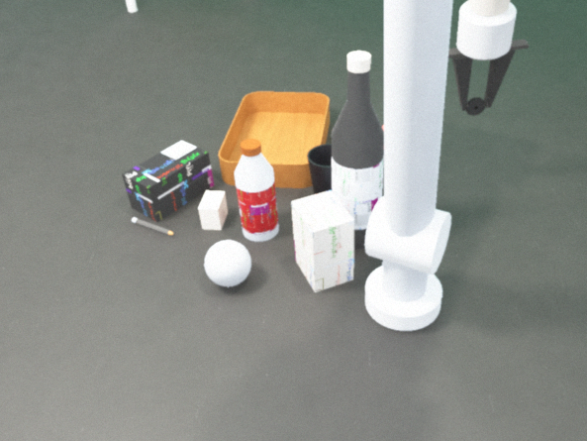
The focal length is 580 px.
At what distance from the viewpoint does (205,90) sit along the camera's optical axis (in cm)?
136.8

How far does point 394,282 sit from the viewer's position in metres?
0.746

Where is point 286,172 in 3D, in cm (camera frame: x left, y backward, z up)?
(1.2, -102.1, 8.4)

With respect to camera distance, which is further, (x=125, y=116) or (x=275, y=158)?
(x=125, y=116)

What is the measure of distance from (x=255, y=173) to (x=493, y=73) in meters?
0.387

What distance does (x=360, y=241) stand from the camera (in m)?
0.891

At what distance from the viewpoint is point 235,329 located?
2.589 feet

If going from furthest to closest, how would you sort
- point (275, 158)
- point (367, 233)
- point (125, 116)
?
1. point (125, 116)
2. point (275, 158)
3. point (367, 233)

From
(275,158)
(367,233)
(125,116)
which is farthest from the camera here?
(125,116)

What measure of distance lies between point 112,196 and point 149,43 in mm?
726

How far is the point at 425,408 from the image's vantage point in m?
0.674

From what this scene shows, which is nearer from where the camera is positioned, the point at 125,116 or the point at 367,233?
the point at 367,233

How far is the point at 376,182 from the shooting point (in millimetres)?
834

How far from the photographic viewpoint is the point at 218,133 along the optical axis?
3.963ft

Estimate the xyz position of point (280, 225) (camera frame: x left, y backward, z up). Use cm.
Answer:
(2.1, -95.9, -0.8)

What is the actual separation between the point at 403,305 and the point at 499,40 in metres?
0.388

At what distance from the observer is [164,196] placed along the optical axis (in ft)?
3.193

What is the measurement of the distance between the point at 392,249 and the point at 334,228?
0.101 m

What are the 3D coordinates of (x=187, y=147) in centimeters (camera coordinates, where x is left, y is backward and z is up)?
(18.7, -103.1, 13.0)

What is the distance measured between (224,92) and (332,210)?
0.664m

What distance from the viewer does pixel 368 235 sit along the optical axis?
70.9 cm

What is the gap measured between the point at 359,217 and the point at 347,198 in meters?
0.038
